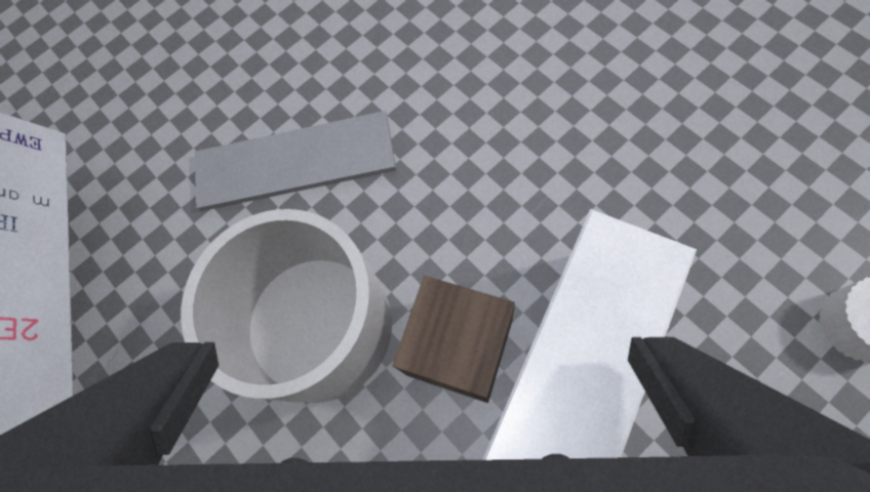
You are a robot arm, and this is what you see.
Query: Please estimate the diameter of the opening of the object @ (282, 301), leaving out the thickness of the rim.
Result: 45 millimeters
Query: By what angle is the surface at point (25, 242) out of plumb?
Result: 25 deg
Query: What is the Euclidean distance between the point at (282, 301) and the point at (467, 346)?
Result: 68 millimeters
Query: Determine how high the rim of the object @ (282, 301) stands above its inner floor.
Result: 34 millimeters
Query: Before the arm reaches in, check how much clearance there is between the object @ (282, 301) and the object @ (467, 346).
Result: 8 millimeters
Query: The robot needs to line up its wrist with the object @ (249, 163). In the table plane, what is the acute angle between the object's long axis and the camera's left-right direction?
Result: 10 deg
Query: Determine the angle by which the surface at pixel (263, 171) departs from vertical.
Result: 90 deg
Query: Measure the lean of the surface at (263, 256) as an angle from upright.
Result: 2 deg
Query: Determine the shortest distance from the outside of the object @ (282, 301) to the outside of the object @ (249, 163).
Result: 28 millimeters
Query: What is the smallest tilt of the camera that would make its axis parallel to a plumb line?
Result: 20 deg
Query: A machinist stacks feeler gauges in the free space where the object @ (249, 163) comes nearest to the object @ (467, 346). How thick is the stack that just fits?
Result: 50 millimeters
